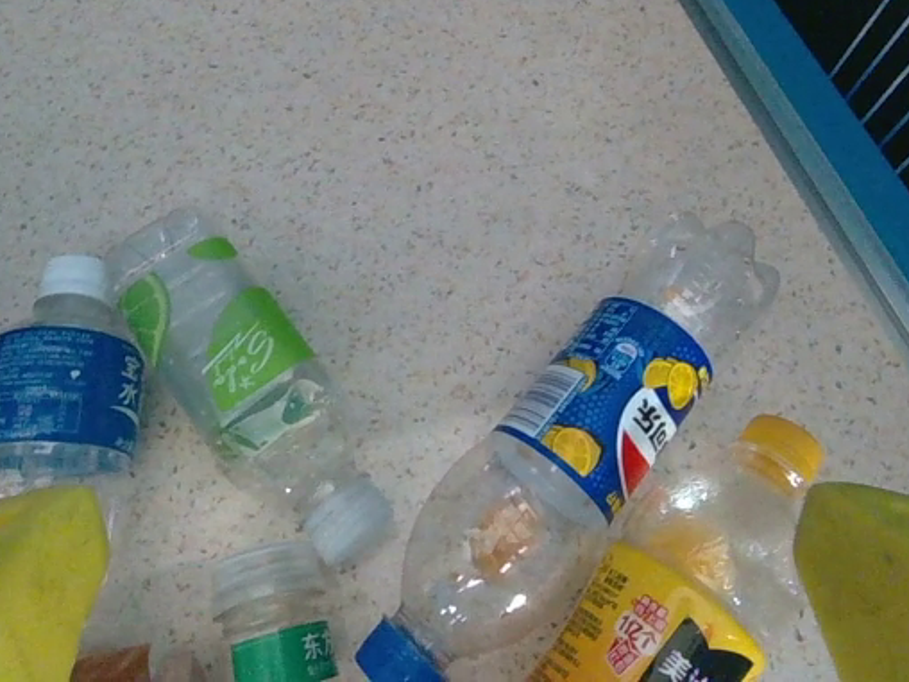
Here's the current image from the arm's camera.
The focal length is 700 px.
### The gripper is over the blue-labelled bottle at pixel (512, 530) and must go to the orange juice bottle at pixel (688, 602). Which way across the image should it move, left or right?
right

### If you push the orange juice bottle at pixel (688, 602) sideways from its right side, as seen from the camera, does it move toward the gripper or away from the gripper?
toward the gripper

